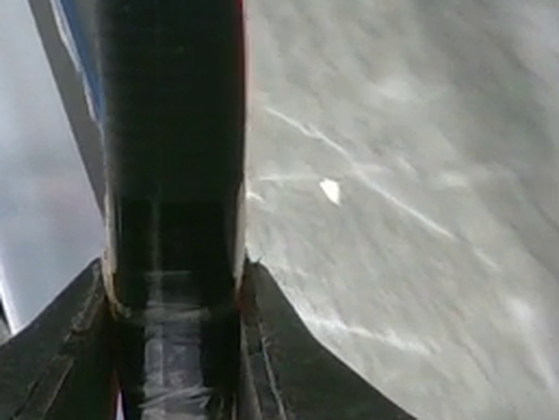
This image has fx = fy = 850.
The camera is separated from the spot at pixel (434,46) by 0.216 m.
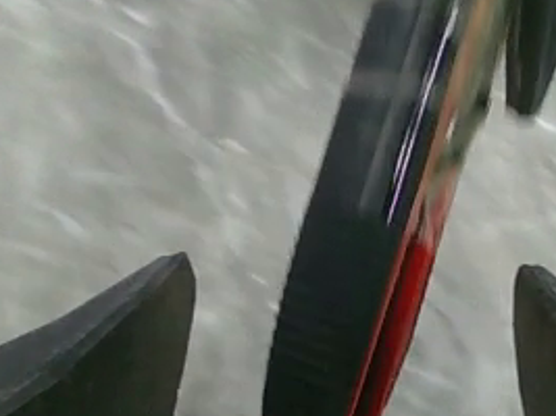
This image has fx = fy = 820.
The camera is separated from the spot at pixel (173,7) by 0.446 m.
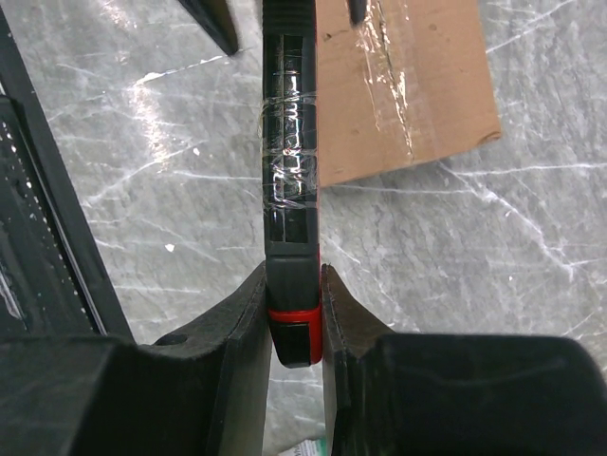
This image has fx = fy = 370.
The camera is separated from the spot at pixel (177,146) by 0.392 m.
